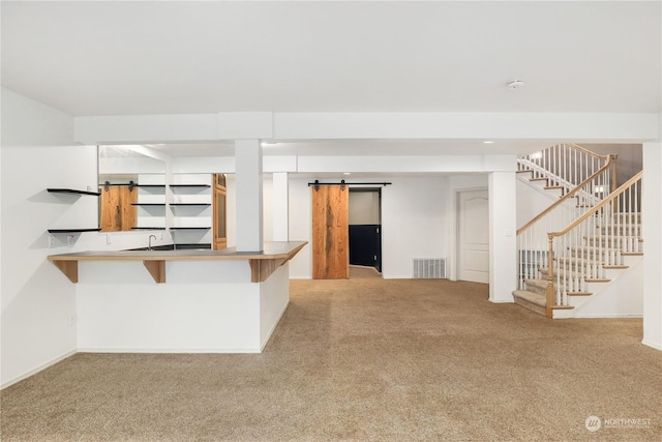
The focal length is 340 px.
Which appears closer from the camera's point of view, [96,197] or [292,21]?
[292,21]

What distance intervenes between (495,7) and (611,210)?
15.0ft

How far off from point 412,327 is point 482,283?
3641mm

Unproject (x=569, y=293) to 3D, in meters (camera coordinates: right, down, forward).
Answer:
(3.20, 0.97, 4.61)

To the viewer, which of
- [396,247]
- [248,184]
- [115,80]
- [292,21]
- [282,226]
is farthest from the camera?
[396,247]

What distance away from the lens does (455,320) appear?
14.7ft

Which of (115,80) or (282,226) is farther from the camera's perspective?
(282,226)

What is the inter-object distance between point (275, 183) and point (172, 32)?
12.6 feet

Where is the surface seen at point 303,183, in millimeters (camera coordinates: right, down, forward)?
(-621, -843, 7773)

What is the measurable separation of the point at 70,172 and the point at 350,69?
3003 mm

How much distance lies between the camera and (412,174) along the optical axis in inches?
261

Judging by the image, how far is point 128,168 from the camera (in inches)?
180

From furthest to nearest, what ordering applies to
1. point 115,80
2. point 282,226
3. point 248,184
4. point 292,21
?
point 282,226
point 248,184
point 115,80
point 292,21

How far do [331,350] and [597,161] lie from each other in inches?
255

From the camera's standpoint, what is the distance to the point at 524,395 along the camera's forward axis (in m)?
2.52

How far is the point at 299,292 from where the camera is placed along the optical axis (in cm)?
630

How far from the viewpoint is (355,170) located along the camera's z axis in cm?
587

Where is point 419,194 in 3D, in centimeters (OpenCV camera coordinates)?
(201, -61, 779)

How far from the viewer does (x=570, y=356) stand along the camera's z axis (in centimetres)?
325

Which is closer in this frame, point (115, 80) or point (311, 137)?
point (115, 80)

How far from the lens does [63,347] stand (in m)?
3.32

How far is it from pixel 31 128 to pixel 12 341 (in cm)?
180

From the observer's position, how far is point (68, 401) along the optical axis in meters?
2.51
